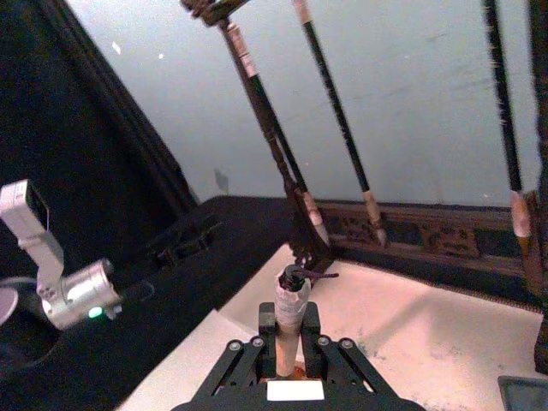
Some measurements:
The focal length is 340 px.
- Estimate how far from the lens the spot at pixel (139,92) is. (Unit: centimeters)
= 91.1
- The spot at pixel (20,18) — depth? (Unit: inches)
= 32.4
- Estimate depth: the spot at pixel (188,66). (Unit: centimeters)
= 70.3
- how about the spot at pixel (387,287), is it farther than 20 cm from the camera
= Yep.
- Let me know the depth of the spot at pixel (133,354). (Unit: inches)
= 19.4
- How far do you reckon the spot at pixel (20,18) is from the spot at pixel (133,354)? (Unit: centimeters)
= 86.1
